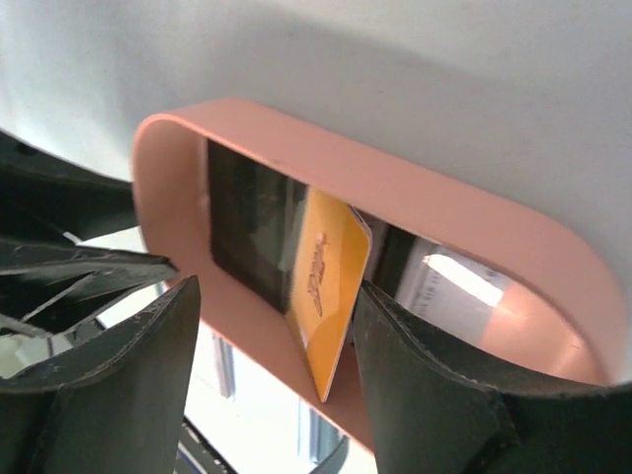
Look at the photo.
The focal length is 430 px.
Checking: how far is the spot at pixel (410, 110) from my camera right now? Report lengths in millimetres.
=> 145mm
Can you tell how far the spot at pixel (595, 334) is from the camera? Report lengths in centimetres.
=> 10.4cm
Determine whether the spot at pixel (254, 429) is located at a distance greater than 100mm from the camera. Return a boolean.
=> true
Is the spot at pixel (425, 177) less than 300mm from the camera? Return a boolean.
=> true
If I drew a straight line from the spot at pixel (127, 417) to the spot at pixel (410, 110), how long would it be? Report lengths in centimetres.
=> 12.2cm
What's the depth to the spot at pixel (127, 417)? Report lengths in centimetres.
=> 7.3cm
